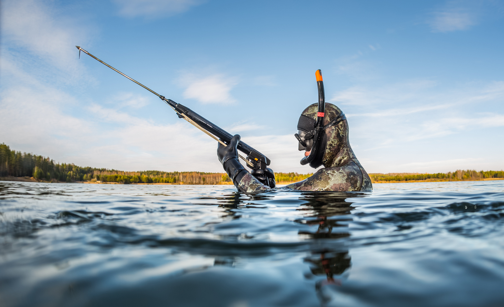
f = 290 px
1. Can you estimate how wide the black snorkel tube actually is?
0.03 m
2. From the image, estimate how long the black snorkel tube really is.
0.38 m
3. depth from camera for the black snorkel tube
1.22 m
